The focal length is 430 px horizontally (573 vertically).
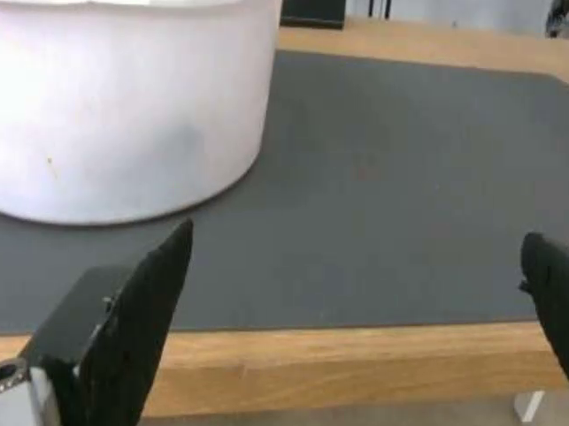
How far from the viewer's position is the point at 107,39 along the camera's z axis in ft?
0.62

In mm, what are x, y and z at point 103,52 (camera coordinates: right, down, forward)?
(-75, -50, 191)

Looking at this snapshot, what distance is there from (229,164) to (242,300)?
0.08 m

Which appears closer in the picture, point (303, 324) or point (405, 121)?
point (303, 324)

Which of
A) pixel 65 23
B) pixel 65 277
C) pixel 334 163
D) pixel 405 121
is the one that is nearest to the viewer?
pixel 65 23

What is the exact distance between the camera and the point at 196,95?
222mm

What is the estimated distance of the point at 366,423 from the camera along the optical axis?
1098 mm

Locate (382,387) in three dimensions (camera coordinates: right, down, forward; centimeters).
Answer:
(4.6, 6.2, 19.7)

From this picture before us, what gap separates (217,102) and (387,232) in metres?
0.11

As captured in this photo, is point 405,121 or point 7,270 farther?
point 405,121

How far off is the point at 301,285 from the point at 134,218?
0.09 metres

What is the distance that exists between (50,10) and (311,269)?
0.14m

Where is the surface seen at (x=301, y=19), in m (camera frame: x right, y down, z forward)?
(0.026, -0.213, 0.649)

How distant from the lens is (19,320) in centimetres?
18.7

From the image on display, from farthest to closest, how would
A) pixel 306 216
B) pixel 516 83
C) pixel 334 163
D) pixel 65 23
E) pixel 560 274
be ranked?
pixel 516 83 > pixel 334 163 > pixel 306 216 > pixel 65 23 > pixel 560 274

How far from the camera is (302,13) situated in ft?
2.12

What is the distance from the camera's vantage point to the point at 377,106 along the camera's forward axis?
1.352ft

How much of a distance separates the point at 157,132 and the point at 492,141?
0.947 feet

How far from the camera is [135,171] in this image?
8.79 inches

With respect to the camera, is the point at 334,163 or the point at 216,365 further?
the point at 334,163

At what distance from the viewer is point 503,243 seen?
9.96 inches

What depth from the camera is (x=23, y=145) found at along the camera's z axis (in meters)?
0.21

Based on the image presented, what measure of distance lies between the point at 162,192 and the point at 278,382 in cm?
10.0
